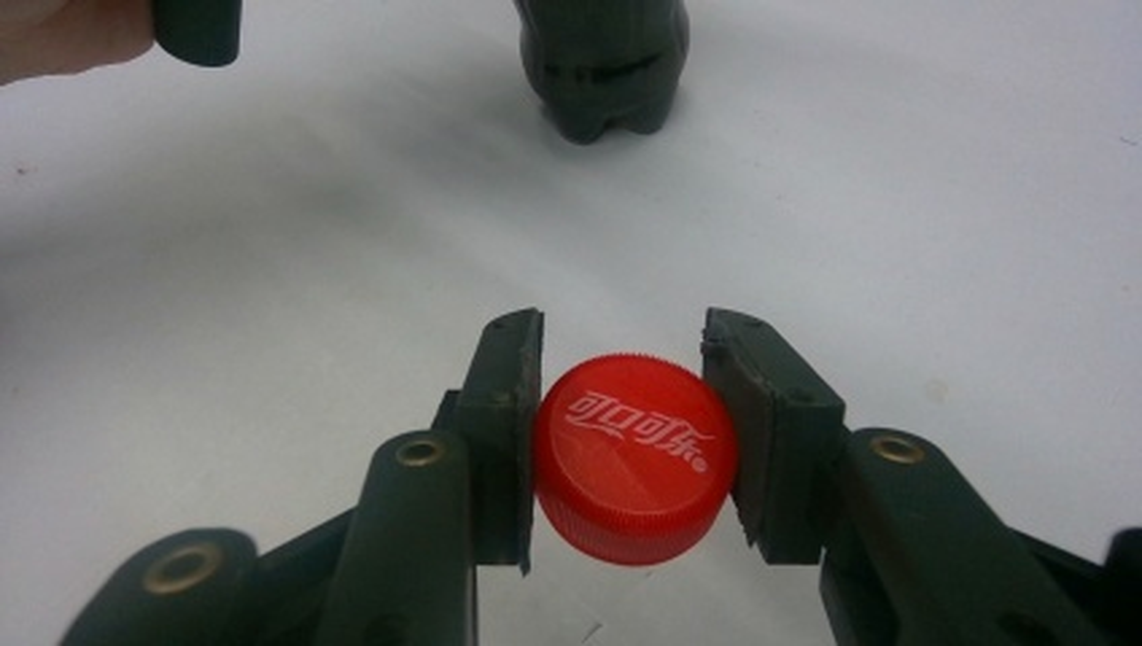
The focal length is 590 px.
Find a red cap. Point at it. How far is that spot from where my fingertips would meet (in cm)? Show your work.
Where the fingertips would meet: at (616, 356), depth: about 11.2 cm
Red cap: at (634, 456), depth: about 7.9 cm
Ahead = object depth - fingertip depth = 7.9 - 11.2 = -3.3 cm
Right of the fingertips: about 0.0 cm
Down from the fingertips: about 1.2 cm
Straight-line distance = sqrt(ahead^2 + right^2 + down^2) = sqrt((-3.3)^2 + 0.0^2 + 1.2^2) = 3.5 cm
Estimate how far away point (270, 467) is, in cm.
17.7
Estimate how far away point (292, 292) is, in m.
0.213
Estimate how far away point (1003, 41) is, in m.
0.223
